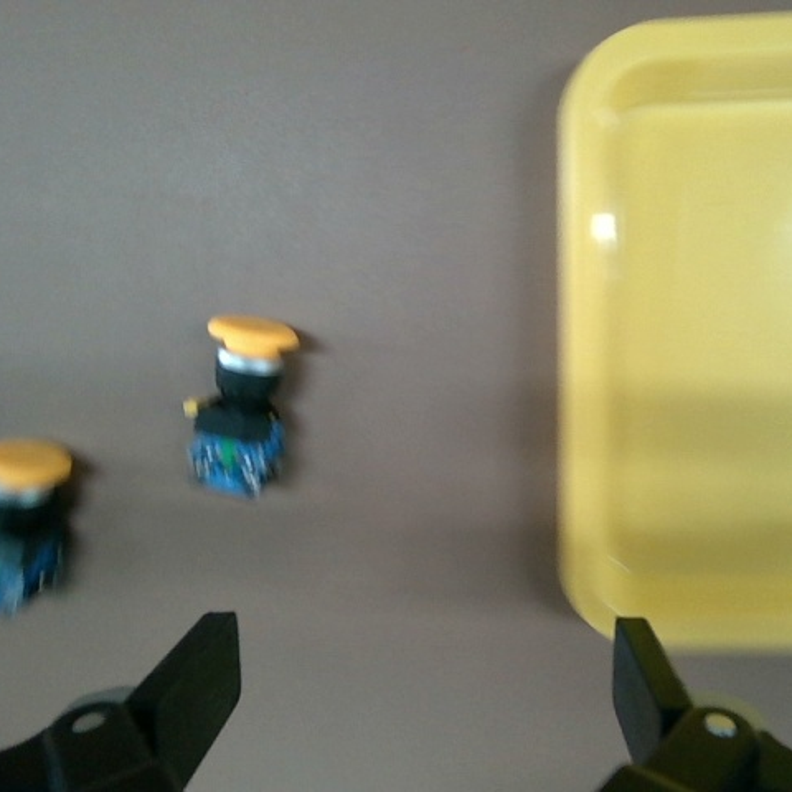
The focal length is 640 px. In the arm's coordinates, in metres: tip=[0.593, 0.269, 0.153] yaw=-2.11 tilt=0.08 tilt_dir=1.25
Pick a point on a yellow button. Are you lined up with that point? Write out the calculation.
Yellow button: at (20, 462)
Going straight down, the gripper lands at: (473, 479)
Error right in the picture ≈ -0.216 m
Error up in the picture ≈ 0.013 m
Picture right, in the arm's axes = (cos(yaw), sin(yaw)) = (cos(-2.11), sin(-2.11)) = (-0.513, -0.858)
Picture up, in the arm's axes = (-sin(yaw), cos(yaw)) = (0.858, -0.513)
Move = error right * picture right + error up * picture up = -0.216 * (-0.513, -0.858) + 0.013 * (0.858, -0.513) = (0.122, 0.179) m
Goal = tip + move = (0.593, 0.269) + (0.122, 0.179) = (0.715, 0.448) m
Distance to move = sqrt(0.122^2 + 0.179^2) = 0.217 m
Lined up (within 0.02 m)? 0.217 >= 0.02, so no
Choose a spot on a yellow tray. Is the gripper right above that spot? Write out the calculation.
Yellow tray: at (779, 177)
Going straight down, the gripper lands at: (473, 479)
Error right in the picture ≈ 0.138 m
Error up in the picture ≈ 0.139 m
Picture right, in the arm's axes = (cos(yaw), sin(yaw)) = (cos(-2.11), sin(-2.11)) = (-0.513, -0.858)
Picture up, in the arm's axes = (-sin(yaw), cos(yaw)) = (0.858, -0.513)
Move = error right * picture right + error up * picture up = 0.138 * (-0.513, -0.858) + 0.139 * (0.858, -0.513) = (0.048, -0.190) m
Goal = tip + move = (0.593, 0.269) + (0.048, -0.190) = (0.641, 0.079) m
Distance to move = sqrt(0.048^2 + (-0.190)^2) = 0.196 m
Lined up (within 0.02 m)? 0.196 >= 0.02, so no
